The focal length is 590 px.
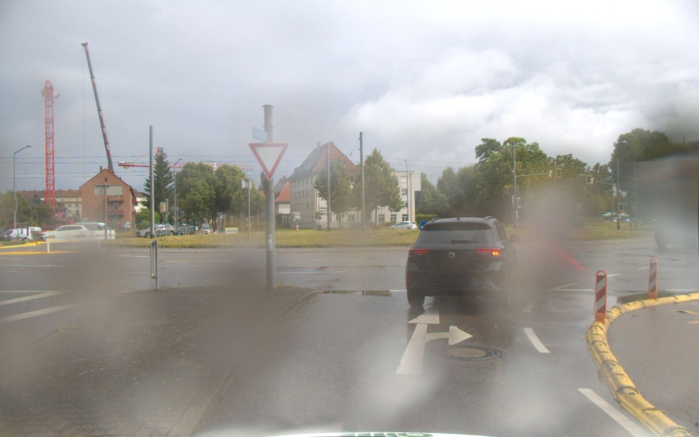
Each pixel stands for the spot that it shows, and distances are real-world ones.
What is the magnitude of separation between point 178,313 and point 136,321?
72cm

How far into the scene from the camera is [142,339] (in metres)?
7.10

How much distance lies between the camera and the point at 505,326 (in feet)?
30.6

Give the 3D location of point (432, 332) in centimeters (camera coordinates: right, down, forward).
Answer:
(105, 153, 802)

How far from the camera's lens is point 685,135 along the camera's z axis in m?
9.47

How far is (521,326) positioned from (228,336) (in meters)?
4.64

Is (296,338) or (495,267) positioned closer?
(296,338)

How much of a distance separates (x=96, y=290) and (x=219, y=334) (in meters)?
8.15

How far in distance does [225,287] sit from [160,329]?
5.03 metres

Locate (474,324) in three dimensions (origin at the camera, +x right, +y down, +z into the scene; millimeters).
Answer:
(1920, 1676, 9428)

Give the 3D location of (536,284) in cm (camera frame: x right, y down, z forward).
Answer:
(271, 100, 877)

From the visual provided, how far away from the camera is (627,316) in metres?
9.04

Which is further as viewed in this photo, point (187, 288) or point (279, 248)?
point (279, 248)

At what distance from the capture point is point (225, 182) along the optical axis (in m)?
11.9

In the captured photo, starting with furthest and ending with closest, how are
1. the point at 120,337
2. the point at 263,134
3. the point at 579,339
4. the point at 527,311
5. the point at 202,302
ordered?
1. the point at 263,134
2. the point at 202,302
3. the point at 527,311
4. the point at 579,339
5. the point at 120,337

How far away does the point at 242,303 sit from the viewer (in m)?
10.1

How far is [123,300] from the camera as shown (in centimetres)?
1094

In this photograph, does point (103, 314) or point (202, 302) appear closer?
point (103, 314)

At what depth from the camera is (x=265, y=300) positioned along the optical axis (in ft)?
35.2

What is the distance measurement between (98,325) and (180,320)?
43.9 inches

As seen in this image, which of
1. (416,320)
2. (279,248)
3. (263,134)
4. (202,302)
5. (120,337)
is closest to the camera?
(120,337)

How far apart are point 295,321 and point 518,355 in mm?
3478

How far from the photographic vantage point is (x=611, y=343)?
24.1ft
